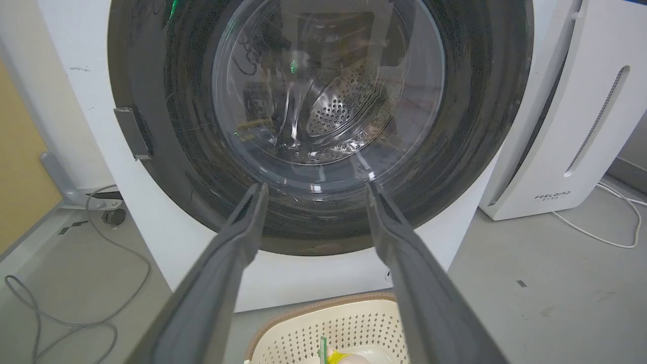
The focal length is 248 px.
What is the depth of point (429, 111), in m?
0.36
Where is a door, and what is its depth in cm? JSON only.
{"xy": [470, 127], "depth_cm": 33.3}
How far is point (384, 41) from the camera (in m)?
0.32
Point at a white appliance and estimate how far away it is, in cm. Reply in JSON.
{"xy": [567, 127], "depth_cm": 61.0}
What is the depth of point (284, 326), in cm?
41.5
